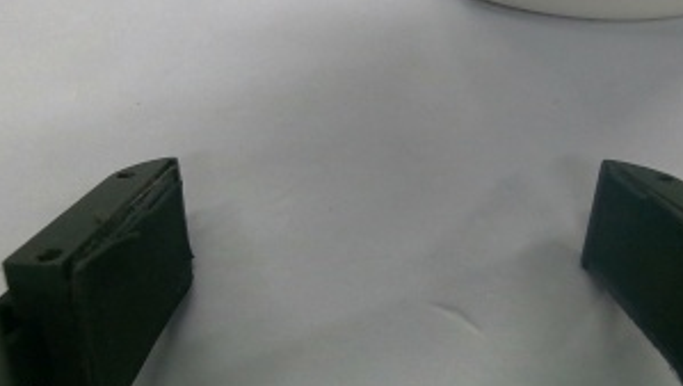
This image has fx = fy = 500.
**Question:** Could you work out the distance between point <190, 129> and point <476, 71>, in meters?
**Answer:** 0.070

**Question:** Need depth of point <517, 69> from the camera. (in meters)
**Answer:** 0.123

**Question:** In terms of distance to the camera, which is greater: point <476, 71> or point <633, 179>?
**Answer:** point <476, 71>

**Question:** Along the viewing direction, how far away is point <423, 320>, in meters?
**Answer:** 0.098

**Question:** Any idea how far point <633, 179> is from point <423, 320>, in meters?
**Answer:** 0.046

